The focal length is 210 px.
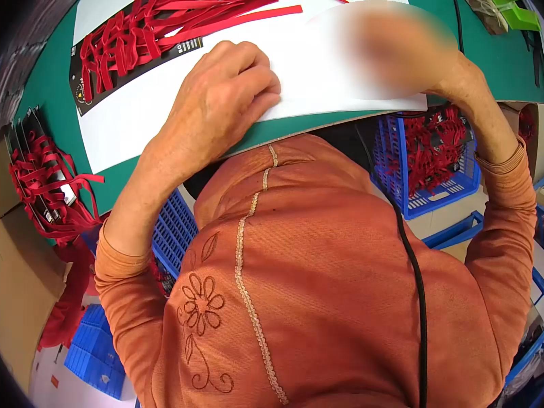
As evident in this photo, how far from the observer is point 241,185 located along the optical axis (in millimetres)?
267

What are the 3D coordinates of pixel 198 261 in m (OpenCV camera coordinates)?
(-0.065, 0.050, 0.171)

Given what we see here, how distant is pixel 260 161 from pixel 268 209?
122 mm

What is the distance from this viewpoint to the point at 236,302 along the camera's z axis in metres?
0.144

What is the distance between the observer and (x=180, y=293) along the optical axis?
0.173m

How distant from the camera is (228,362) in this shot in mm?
120

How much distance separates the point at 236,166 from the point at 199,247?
0.164m

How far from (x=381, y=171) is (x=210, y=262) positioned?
86.7 centimetres

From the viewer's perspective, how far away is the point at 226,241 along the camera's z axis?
0.178 m

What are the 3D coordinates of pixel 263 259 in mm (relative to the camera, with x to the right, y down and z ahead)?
(-7, 45, 164)

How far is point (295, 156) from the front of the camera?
28.8cm

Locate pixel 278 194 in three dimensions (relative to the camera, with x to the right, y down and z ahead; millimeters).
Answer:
(7, -9, 212)

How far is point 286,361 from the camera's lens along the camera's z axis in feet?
0.357

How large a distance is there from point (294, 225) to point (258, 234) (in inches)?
1.26

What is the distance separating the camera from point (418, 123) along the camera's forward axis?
612mm

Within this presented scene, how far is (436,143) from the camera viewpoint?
0.596 m
